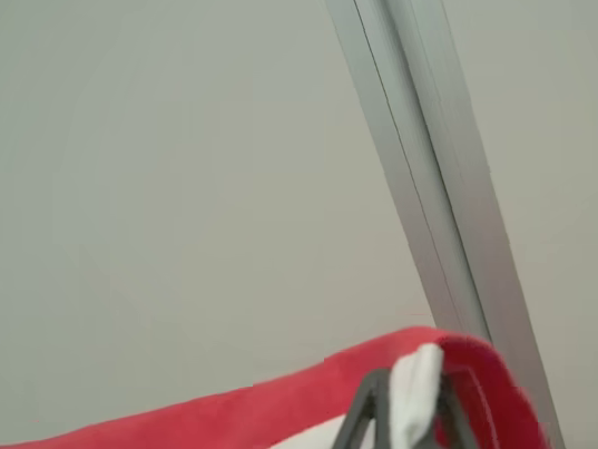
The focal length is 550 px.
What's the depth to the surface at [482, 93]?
349 mm

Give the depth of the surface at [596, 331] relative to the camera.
331 mm

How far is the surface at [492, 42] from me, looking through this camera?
340 mm

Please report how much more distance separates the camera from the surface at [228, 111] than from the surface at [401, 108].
67 mm

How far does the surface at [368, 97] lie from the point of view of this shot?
392 mm

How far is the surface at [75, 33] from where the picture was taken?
452 mm

